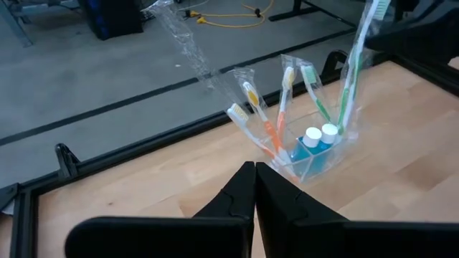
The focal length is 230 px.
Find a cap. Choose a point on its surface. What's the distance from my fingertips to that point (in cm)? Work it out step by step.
Where the fingertips would meet: at (253, 171), depth ≈ 11.0 cm
Cap: at (313, 135), depth ≈ 32.7 cm
Forward = object depth − fingertip depth = 32.7 − 11.0 = 21.7 cm
Right of the fingertips ≈ 10.5 cm
Down from the fingertips ≈ -1.3 cm
Distance = √(forward² + right² + down²) = √(21.7² + 10.5² + (-1.3)²) = 24.1 cm
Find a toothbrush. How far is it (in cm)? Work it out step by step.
Location: (289, 74)
Edges: (277, 135), (290, 66)
Span in pixels = √((290 − 277)² + (135 − 66)²) = 70 px
Physical span ≈ 9.7 cm
Distance from the camera = focal length × physical span ÷ span in pixels = 230 × 9.7 ÷ 70 = 31.9 cm
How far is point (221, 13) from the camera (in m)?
2.916
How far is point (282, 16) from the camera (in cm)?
288.3
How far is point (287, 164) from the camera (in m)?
0.337
